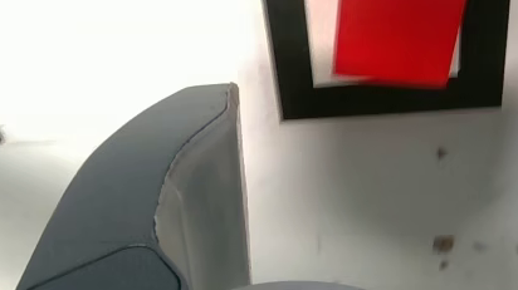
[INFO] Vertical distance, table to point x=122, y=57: 0.0 cm.
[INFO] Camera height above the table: 20.9 cm.
